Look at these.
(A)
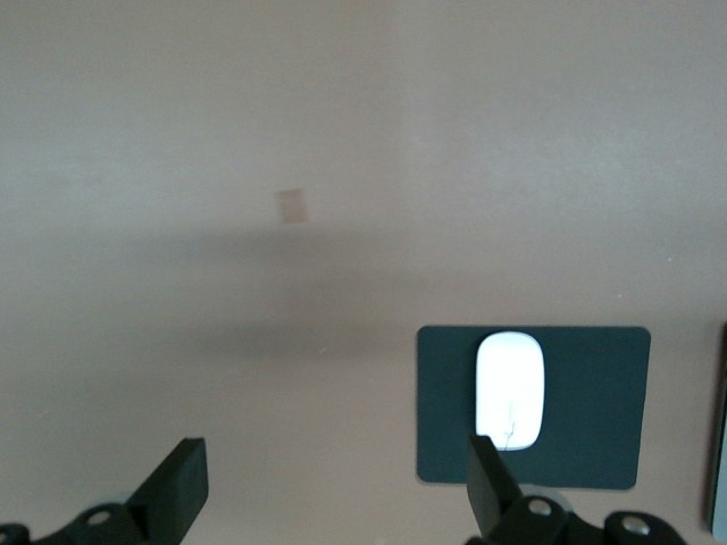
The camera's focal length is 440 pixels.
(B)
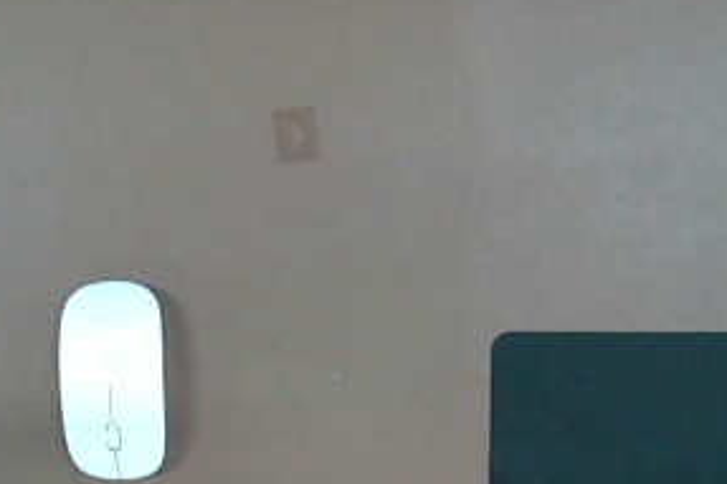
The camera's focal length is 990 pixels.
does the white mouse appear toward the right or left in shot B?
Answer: Left.
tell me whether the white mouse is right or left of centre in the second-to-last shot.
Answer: Right.
